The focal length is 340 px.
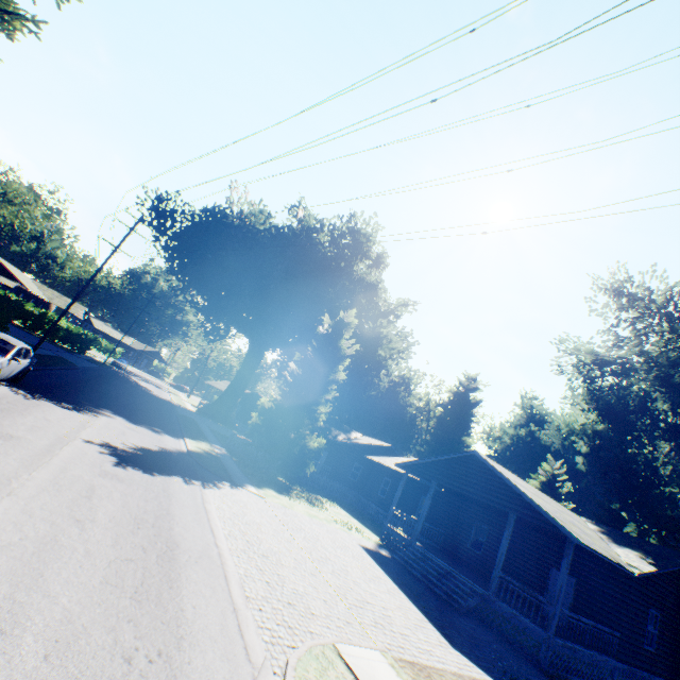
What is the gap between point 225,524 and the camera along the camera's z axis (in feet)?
33.4

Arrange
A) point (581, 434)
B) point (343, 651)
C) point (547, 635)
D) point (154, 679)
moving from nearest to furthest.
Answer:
1. point (154, 679)
2. point (343, 651)
3. point (547, 635)
4. point (581, 434)

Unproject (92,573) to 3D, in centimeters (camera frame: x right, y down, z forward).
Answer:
(-386, 364, 531)

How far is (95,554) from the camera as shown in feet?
19.0

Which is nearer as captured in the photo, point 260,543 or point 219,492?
point 260,543

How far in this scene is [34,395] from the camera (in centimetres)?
1373

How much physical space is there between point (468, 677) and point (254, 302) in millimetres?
40948

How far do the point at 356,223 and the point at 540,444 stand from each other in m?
48.2

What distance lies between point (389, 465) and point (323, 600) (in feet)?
70.9

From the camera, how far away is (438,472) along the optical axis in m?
19.9

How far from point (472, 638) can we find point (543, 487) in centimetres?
3907

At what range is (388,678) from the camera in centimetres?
640

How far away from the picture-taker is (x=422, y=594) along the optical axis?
13.7 metres

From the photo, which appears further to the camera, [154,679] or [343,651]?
[343,651]

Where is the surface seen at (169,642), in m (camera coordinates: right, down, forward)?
(-2.37, 4.20, 4.72)

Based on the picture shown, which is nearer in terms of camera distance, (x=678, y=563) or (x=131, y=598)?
(x=131, y=598)

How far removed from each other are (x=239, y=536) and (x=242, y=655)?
4.90 meters

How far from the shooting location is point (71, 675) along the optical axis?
3.62m

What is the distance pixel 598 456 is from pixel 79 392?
34.3m

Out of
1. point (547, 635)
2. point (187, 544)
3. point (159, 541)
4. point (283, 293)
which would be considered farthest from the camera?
point (283, 293)

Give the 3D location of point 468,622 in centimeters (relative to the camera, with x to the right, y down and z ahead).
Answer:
(493, 1087, 1310)

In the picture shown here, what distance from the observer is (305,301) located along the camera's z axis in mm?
44594

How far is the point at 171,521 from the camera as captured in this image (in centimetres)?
857
